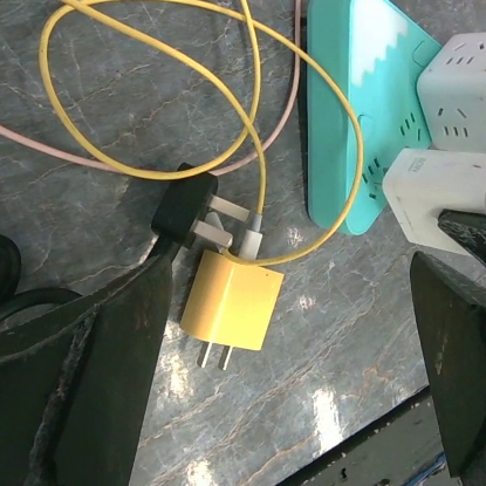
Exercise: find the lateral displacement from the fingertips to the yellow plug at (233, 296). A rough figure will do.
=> 1 inch left.
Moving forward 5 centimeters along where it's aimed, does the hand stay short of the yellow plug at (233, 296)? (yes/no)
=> No.
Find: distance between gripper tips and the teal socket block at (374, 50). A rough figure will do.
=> Approx. 6 inches.
